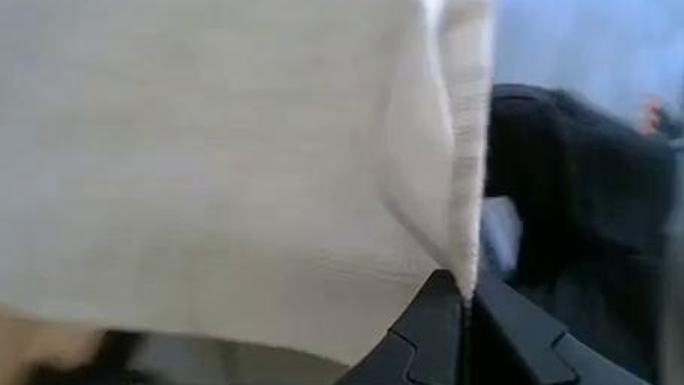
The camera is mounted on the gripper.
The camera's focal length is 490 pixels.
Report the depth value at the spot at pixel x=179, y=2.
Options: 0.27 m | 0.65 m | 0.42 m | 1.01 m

0.27 m

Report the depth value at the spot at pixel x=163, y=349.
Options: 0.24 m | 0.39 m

0.24 m

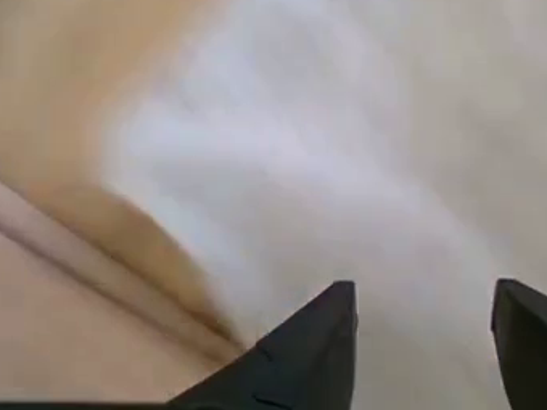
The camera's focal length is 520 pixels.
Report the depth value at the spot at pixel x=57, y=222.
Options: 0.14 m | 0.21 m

0.21 m

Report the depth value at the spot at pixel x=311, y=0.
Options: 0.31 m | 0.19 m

0.19 m

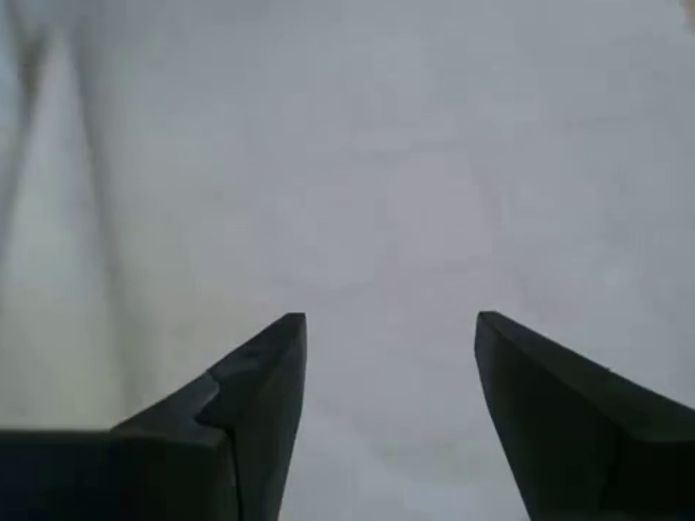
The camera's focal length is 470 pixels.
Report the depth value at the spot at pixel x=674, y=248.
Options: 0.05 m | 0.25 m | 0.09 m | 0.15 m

0.25 m

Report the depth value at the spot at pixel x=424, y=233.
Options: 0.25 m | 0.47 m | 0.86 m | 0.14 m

0.25 m

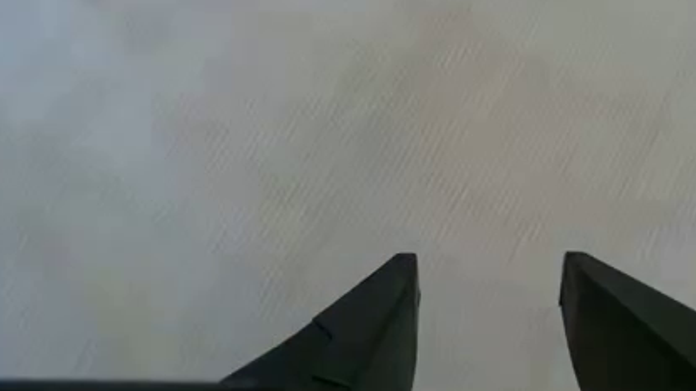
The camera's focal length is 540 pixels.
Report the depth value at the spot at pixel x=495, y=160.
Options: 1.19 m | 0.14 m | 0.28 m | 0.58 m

0.14 m

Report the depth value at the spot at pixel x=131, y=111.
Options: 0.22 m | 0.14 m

0.14 m

